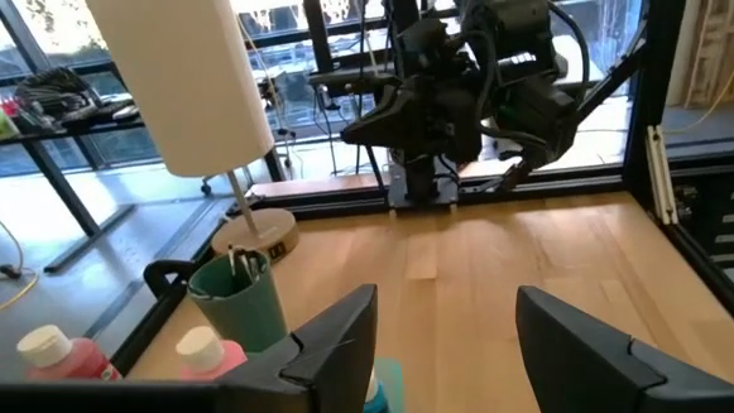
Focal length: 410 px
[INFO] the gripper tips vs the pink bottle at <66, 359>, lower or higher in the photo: Higher.
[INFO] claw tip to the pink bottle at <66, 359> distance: 38 cm.
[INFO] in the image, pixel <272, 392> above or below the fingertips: Below.
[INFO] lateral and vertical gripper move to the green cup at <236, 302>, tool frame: Left: 18 cm; down: 15 cm.
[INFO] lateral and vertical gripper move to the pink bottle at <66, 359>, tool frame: Left: 29 cm; down: 16 cm.
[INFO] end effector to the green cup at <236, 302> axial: 26 cm.
